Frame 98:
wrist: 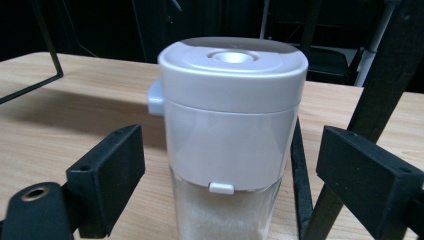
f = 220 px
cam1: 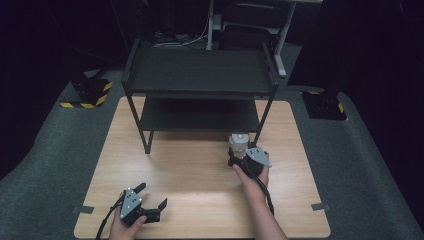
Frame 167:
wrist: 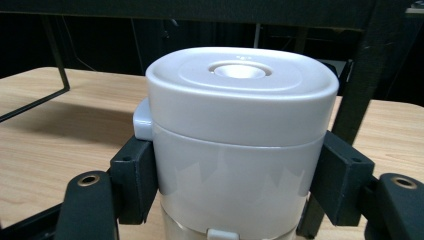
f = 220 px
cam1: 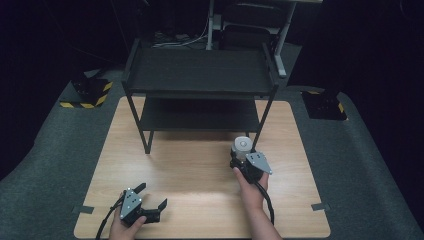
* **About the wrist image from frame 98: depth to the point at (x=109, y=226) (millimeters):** 67
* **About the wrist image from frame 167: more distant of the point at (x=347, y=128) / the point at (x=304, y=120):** point at (x=347, y=128)
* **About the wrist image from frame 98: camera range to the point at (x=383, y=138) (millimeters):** 283
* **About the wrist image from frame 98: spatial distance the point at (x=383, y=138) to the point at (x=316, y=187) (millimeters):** 147
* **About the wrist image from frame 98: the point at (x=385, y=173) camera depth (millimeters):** 63
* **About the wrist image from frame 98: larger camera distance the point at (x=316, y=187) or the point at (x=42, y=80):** point at (x=42, y=80)
